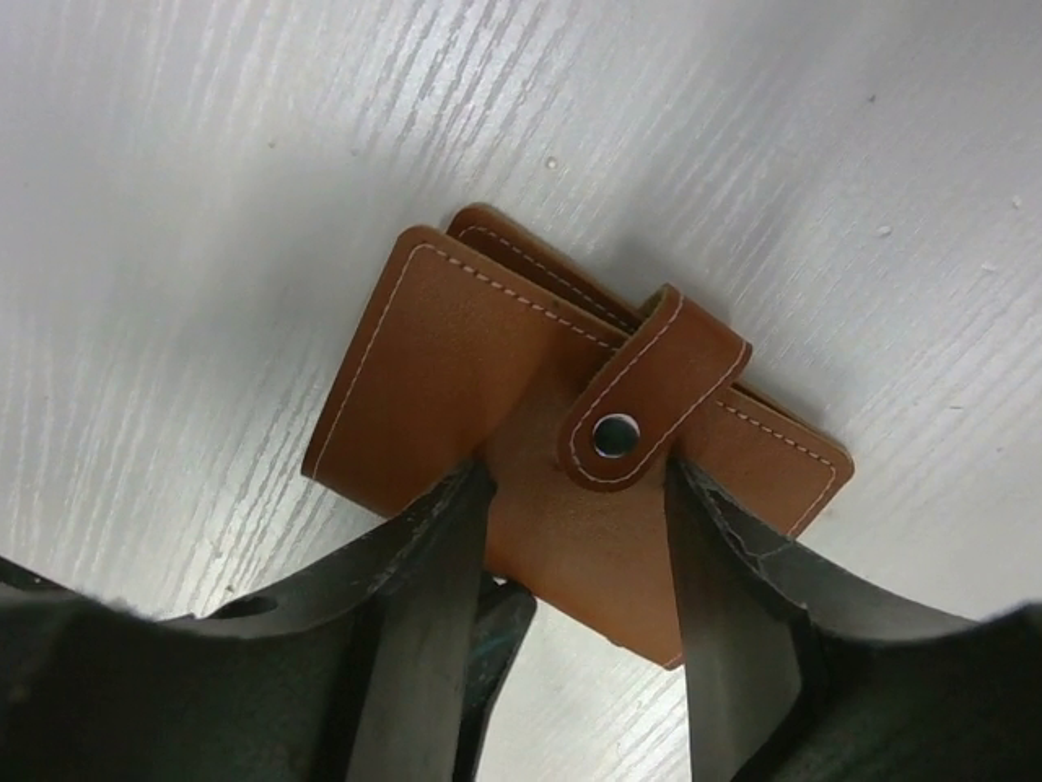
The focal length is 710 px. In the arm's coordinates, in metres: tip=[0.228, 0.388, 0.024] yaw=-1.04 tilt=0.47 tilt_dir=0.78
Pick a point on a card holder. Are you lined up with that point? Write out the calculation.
Card holder: pixel (464, 360)
Spot straight below the gripper: (571, 472)
Error right in the picture: about -0.022 m
Error up in the picture: about 0.024 m
Picture right, in the arm's axes = (cos(yaw), sin(yaw)) = (cos(-1.04), sin(-1.04)) = (0.506, -0.862)
Picture up, in the arm's axes = (-sin(yaw), cos(yaw)) = (0.862, 0.506)
Move = error right * picture right + error up * picture up = -0.022 * (0.506, -0.862) + 0.024 * (0.862, 0.506) = (0.010, 0.031) m
Target = tip + move = (0.228, 0.388) + (0.010, 0.031) = (0.238, 0.419) m
Distance to move = sqrt(0.010^2 + 0.031^2) = 0.033 m
Lined up (within 0.02 m)? 0.033 >= 0.02, so no
